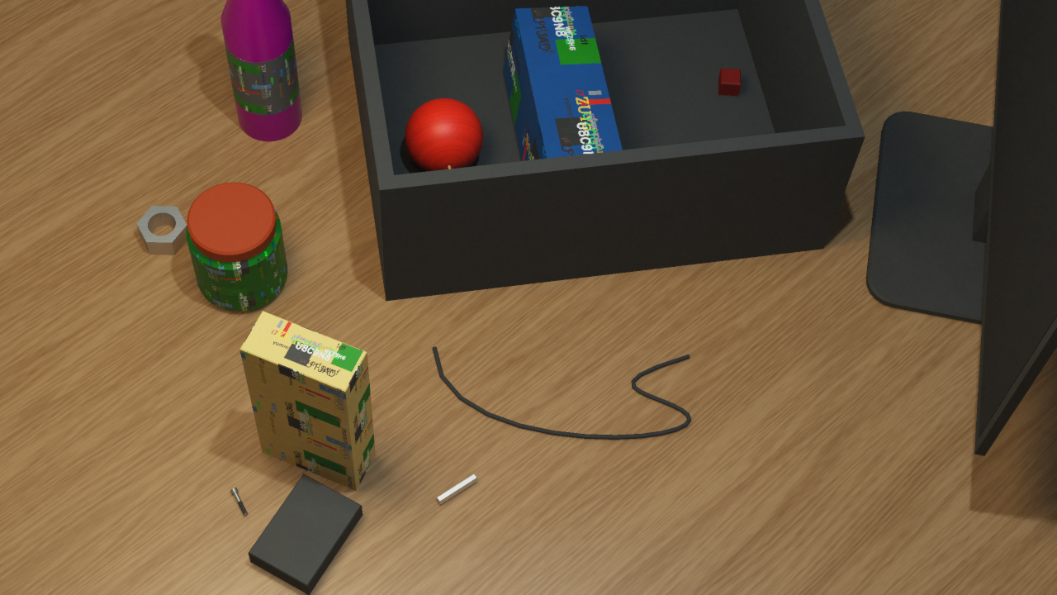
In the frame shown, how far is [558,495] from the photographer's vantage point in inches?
52.43

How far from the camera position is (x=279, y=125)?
1.487 meters

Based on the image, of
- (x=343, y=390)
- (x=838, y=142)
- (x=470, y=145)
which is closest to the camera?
(x=343, y=390)

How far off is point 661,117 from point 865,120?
0.647ft

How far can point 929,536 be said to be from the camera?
4.357 ft

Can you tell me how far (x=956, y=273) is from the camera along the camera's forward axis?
1.451 m

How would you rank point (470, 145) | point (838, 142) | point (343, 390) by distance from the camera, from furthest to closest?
point (470, 145) > point (838, 142) > point (343, 390)

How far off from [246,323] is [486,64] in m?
0.357

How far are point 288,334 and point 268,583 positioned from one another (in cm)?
21.8

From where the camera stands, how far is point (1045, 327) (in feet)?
3.664

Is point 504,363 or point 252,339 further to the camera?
point 504,363

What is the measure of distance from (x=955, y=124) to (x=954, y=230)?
12.3 cm

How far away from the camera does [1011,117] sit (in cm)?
135.4

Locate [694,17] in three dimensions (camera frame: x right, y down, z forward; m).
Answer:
(0.164, -0.277, 1.602)

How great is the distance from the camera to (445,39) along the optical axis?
1.573m

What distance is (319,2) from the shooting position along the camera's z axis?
1.594m

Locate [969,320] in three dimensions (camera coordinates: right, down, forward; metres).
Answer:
(0.391, 0.020, 1.432)

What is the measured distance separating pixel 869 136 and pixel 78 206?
74.0cm

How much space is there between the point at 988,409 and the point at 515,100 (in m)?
0.524

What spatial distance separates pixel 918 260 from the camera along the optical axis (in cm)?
145.6

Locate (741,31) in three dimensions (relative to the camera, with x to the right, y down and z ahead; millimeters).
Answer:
(211, -262, 1595)

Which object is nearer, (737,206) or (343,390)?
(343,390)

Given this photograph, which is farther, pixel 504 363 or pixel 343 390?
pixel 504 363
